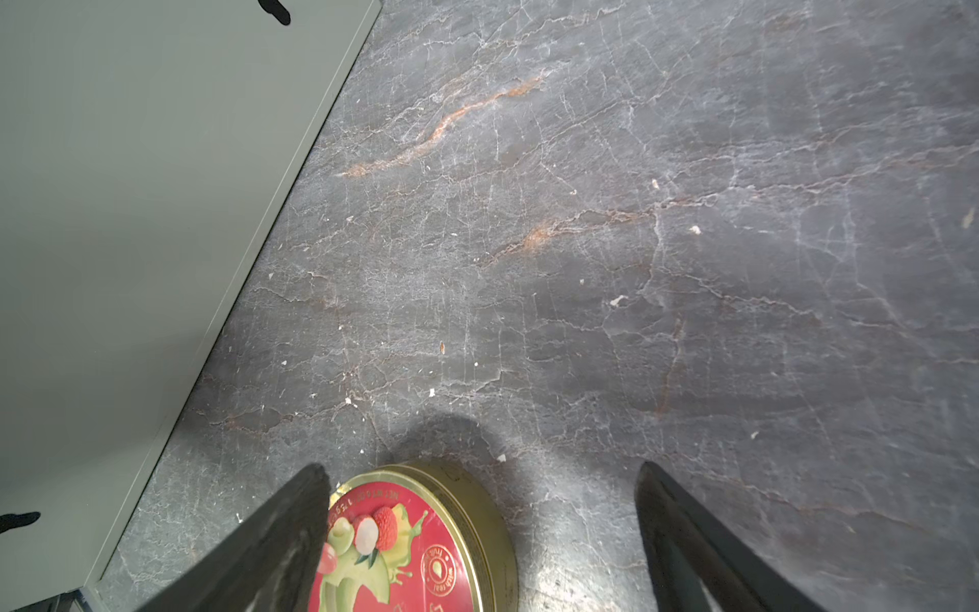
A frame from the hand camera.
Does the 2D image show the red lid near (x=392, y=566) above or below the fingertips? below
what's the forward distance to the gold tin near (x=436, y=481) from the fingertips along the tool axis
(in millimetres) 42 mm
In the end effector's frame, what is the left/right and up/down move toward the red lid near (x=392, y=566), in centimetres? left: 3.6 cm; down: 7.6 cm
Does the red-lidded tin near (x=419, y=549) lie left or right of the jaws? left
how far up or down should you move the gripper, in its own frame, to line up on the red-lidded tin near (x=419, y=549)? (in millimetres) down: 66 mm
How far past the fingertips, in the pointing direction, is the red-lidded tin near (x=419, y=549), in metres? 0.021 m
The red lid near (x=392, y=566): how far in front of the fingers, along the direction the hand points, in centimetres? 2.0 cm
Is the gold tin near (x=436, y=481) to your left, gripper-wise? yep
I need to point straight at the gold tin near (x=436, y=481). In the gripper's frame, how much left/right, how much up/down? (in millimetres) left: 18 mm; down: 55 mm
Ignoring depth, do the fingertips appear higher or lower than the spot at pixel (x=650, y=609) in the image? higher
